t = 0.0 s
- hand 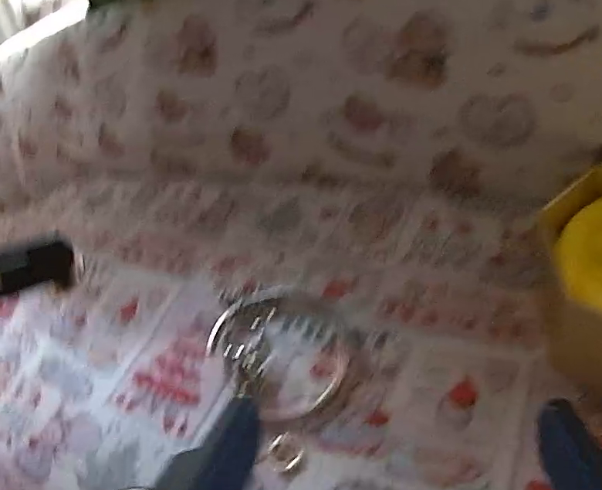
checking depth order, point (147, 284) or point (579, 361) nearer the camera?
point (579, 361)
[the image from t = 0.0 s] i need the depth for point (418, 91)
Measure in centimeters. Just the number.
22.0
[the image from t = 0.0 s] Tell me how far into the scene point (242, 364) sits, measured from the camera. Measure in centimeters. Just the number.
20.2
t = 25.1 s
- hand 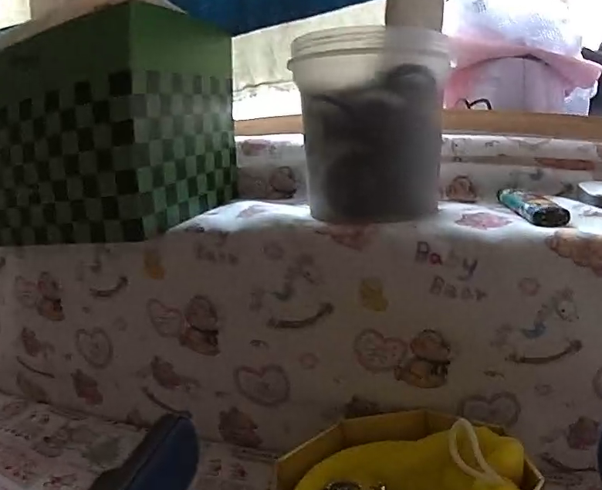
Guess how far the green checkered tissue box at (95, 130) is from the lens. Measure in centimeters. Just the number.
24.1
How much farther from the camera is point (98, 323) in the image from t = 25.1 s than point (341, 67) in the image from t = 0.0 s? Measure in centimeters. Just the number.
7.3
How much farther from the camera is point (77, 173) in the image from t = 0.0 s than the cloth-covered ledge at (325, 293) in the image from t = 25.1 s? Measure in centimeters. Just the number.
15.6
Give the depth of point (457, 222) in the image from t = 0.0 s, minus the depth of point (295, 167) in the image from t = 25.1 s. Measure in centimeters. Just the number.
-11.9
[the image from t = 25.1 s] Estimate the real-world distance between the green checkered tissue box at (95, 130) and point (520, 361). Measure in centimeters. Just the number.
26.1
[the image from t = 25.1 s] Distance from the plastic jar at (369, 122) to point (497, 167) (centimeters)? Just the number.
12.1
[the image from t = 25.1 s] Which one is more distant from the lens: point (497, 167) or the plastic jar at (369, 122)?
point (497, 167)
